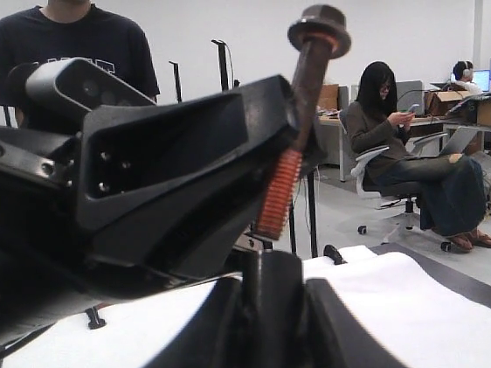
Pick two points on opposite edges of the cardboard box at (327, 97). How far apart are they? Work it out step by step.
Actual span ≈ 28.2 cm
Edge pixels: (327, 109), (328, 85)
Apparent span = √((328 - 327)² + (109 - 85)²) = 24 px
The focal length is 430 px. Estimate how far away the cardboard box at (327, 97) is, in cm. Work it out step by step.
Depth = focal length · actual span / apparent span = 430 · 28.2 / 24 = 505.2 cm
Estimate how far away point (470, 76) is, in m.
5.470
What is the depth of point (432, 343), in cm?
52.0
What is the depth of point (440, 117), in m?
3.565
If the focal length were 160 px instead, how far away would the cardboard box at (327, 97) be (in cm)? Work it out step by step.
Depth = focal length · actual span / apparent span = 160 · 28.2 / 24 = 188.0 cm
